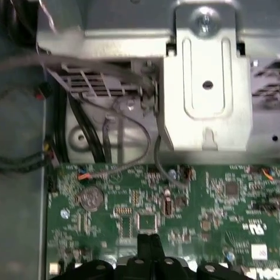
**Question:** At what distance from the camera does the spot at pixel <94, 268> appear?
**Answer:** ~9.7cm.

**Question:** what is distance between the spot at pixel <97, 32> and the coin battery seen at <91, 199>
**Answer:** ~13.1cm.

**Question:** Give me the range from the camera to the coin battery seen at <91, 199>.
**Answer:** ~19.5cm.

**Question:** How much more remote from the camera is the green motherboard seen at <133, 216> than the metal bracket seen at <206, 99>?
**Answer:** ~7.3cm.

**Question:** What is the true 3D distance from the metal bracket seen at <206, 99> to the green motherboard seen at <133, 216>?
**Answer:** ~12.3cm.

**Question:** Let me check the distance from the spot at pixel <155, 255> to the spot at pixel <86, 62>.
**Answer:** ~10.9cm.

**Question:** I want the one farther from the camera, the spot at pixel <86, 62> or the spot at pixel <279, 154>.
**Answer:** The spot at pixel <279, 154>.

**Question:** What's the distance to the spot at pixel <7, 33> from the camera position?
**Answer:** ~12.7cm.

